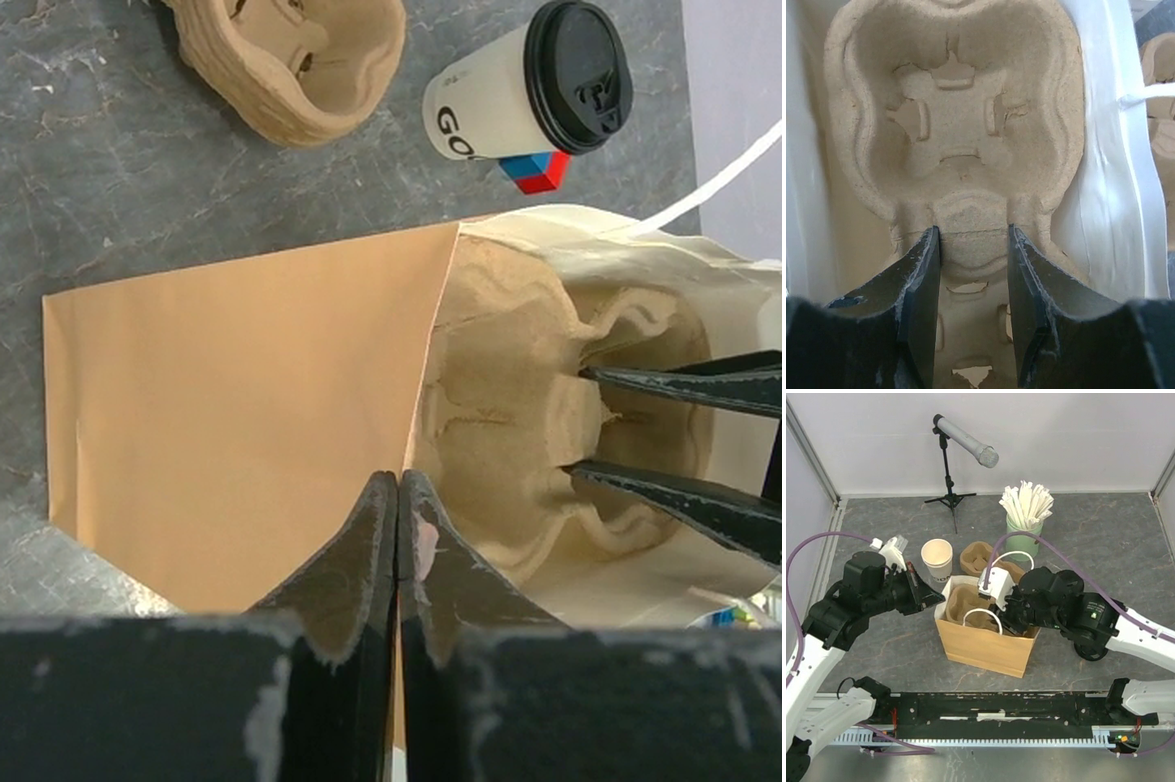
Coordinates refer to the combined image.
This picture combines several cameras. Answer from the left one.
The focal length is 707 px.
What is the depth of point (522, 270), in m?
0.209
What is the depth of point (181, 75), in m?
0.375
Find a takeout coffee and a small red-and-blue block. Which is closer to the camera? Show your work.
Takeout coffee: at (528, 85), depth ≈ 40.5 cm
Small red-and-blue block: at (535, 171), depth ≈ 53.8 cm
Depths: 40.5 < 53.8
Answer: takeout coffee
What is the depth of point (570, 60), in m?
0.412
